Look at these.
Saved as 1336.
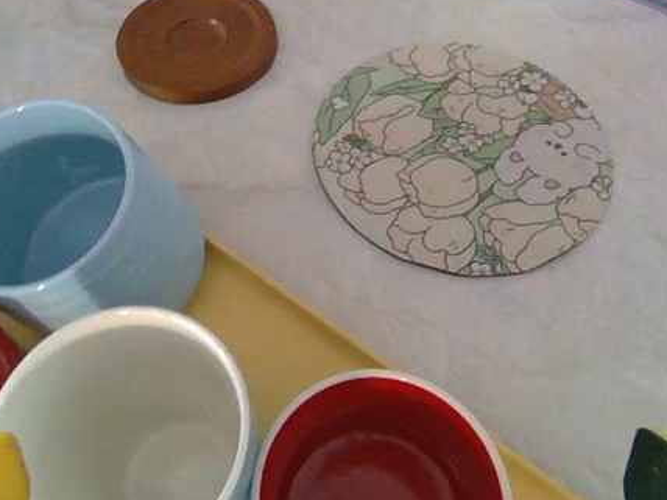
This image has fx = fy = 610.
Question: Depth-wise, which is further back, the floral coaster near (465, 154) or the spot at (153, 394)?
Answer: floral coaster near (465, 154)

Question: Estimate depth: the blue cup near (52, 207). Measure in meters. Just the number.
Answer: 0.328

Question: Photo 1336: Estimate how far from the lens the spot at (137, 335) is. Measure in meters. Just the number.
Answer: 0.215

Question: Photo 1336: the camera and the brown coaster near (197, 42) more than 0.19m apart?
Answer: Yes.

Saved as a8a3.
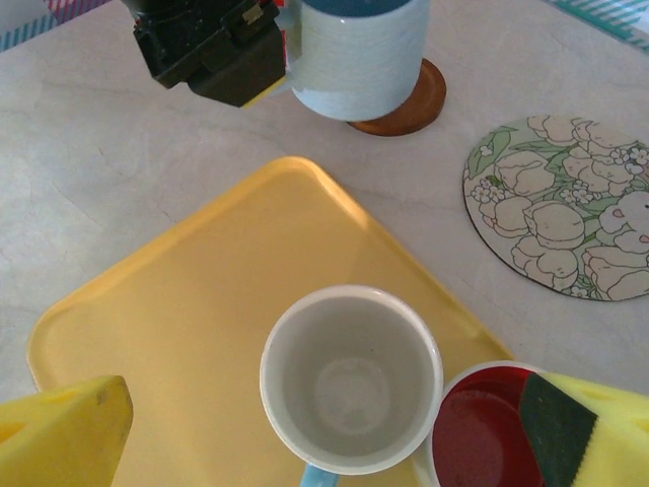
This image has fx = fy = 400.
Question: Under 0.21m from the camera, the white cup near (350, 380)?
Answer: No.

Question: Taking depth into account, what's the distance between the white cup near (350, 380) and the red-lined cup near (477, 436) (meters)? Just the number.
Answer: 0.086

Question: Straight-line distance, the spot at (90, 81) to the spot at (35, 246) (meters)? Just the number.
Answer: 0.208

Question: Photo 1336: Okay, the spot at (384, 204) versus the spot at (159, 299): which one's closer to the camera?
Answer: spot at (159, 299)

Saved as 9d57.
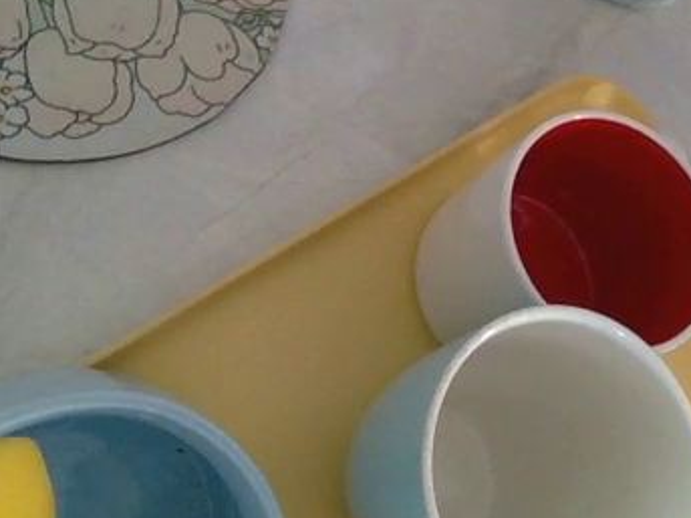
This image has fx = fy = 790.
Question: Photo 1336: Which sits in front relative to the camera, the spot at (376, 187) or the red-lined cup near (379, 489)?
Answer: red-lined cup near (379, 489)

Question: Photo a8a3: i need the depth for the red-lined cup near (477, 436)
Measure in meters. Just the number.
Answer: 0.248

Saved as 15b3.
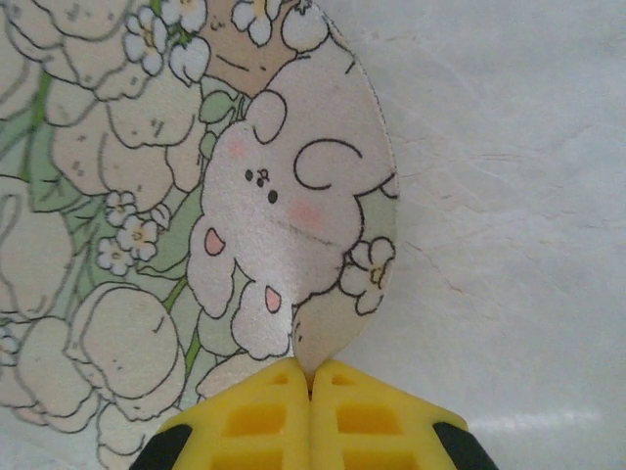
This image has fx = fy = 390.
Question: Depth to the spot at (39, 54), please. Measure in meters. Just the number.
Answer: 0.113

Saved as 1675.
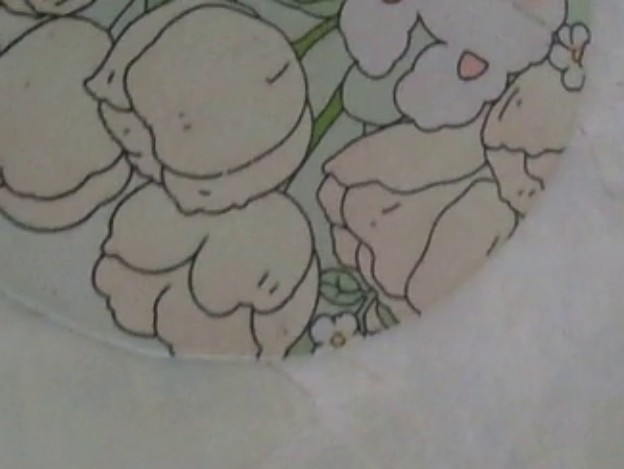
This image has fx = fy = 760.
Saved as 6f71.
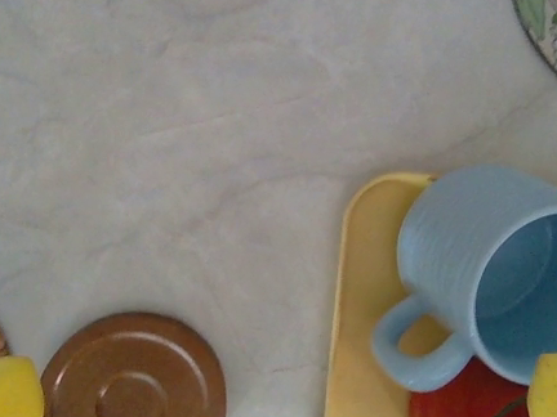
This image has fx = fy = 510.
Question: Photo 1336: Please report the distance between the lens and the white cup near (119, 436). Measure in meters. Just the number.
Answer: 0.262

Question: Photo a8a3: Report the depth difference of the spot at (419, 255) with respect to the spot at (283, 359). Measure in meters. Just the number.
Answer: 0.116

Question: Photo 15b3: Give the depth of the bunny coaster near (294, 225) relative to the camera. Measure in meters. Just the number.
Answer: 0.100

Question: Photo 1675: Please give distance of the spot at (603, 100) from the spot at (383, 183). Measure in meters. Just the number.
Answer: 0.069

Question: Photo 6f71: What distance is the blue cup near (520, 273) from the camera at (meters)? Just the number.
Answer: 0.313

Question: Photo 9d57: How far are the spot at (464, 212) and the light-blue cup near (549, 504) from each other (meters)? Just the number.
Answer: 0.100

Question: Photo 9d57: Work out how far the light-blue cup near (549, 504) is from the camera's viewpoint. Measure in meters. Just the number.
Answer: 0.261

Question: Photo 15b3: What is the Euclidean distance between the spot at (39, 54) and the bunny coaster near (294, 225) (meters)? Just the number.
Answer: 0.093

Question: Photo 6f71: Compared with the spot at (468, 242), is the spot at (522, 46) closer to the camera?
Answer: No.

